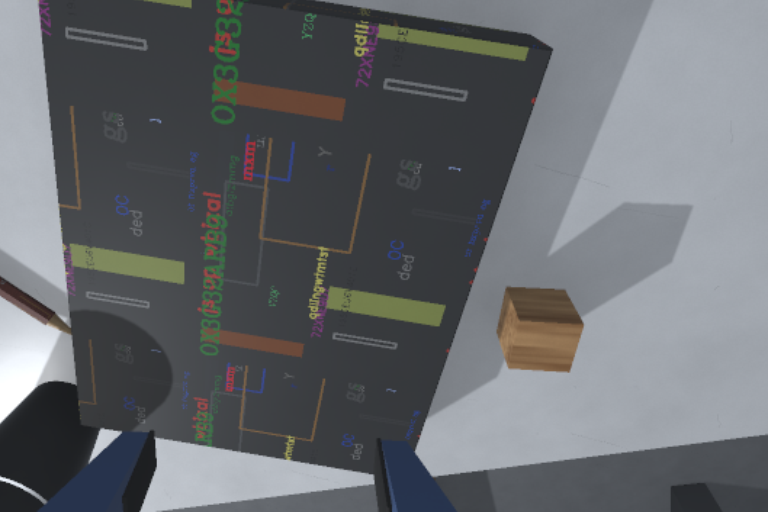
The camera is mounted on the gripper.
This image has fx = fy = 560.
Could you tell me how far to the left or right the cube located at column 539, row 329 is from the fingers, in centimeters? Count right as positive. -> 12.1
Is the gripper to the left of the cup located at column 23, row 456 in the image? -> no
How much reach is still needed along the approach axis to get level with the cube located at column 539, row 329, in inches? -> 4.3
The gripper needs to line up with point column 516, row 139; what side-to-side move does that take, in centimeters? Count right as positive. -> 9.2
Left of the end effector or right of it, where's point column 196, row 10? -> left
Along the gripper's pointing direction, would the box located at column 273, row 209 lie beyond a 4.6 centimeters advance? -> yes
